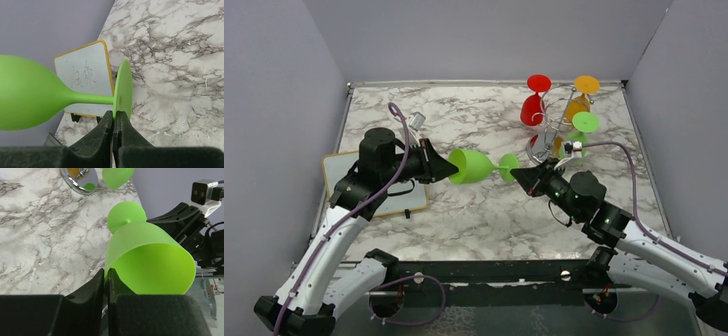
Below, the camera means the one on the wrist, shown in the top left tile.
Q1. What distance is the bowl @ column 13, row 100 from the camera at? Answer in cm. Leave out the unit.
A1. 15.8

Q2. What's the depth to point column 107, row 41? Answer in cm. Leave out the unit.
A2. 73.0

Q3. Now find how far the bowl @ column 13, row 100 is from point column 13, row 72. Answer in cm. Leave out the unit.
A3. 2.5

Q4. What's the distance from my viewpoint to point column 96, row 131? Answer in cm. Leave out the unit.
A4. 9.8

Q5. in the picture how much farther away point column 134, row 49 is than point column 13, row 72
Answer in cm. Leave out the unit.
A5. 41.3

Q6. How far from the camera would you say point column 214, row 123 is? Answer in cm. Leave out the unit.
A6. 31.3

Q7. Checking: how far is point column 223, row 145 from my camera right now? Answer in cm. Leave out the unit.
A7. 28.8

